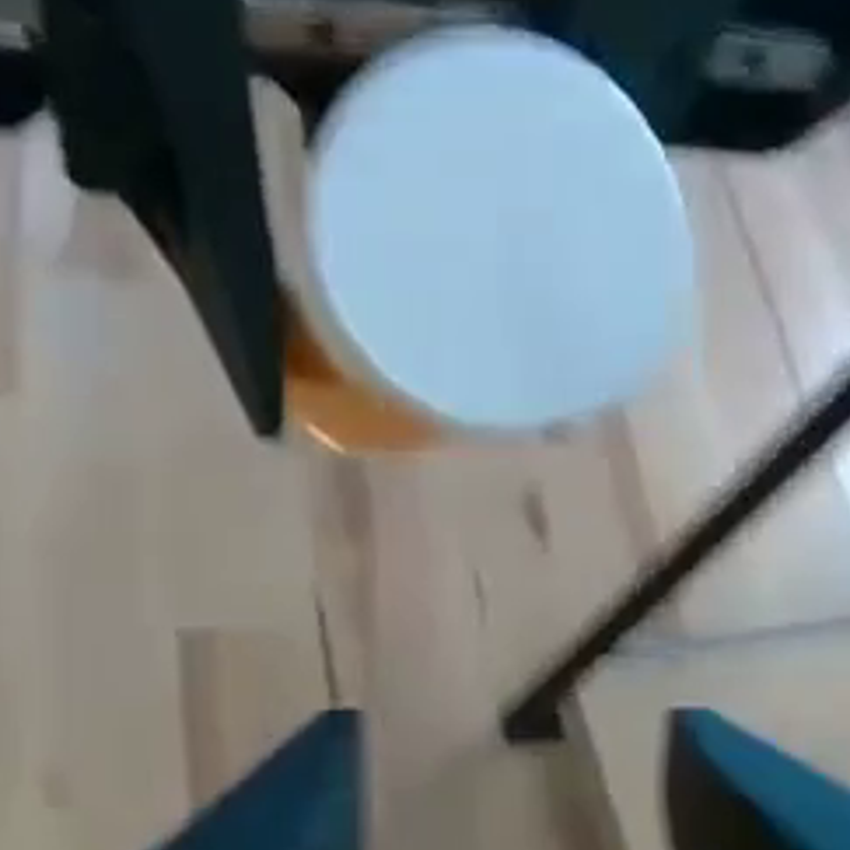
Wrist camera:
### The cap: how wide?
My estimate is 1.7 inches.

